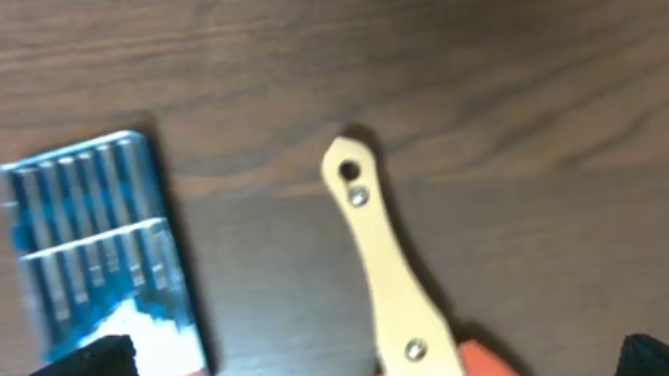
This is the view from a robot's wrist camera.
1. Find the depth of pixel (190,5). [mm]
262 millimeters.
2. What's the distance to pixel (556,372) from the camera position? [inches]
9.3 inches.
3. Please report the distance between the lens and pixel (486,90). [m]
0.247 meters.
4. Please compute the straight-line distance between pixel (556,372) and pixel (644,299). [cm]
5.7 centimeters.
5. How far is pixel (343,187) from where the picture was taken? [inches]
9.3 inches.
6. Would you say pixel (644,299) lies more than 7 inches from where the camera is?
Yes.
